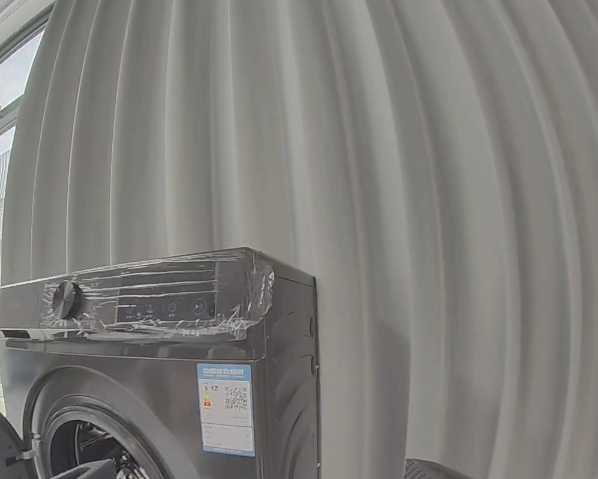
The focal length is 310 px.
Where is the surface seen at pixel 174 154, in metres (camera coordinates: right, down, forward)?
(-0.369, -0.269, 0.905)

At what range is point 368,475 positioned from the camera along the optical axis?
2.192 feet

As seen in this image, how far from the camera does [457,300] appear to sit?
0.732 metres

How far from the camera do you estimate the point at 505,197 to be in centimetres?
69.2

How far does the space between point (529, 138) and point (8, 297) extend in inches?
48.78

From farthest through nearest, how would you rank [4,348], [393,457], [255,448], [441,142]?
1. [441,142]
2. [393,457]
3. [4,348]
4. [255,448]

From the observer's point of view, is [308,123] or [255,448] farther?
[308,123]

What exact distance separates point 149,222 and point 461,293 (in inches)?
35.10

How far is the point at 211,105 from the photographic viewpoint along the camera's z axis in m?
0.969

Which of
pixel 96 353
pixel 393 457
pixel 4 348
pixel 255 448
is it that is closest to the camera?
pixel 255 448

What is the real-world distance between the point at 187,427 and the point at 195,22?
1259 millimetres

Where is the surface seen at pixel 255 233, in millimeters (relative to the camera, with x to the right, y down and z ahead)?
(-112, -17, 821)

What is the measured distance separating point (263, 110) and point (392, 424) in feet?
2.973

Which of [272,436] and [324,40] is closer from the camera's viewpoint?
[272,436]

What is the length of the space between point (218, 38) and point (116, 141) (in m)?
0.491

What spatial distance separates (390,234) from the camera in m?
0.744

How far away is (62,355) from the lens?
375 mm

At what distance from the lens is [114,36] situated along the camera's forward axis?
1057mm

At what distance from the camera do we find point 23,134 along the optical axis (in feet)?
3.330

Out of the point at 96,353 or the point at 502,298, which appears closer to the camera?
the point at 96,353

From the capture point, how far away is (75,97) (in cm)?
102.6

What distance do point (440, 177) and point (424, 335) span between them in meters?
0.396

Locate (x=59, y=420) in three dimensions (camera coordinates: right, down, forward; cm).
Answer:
(-39.9, 28.6, 36.6)
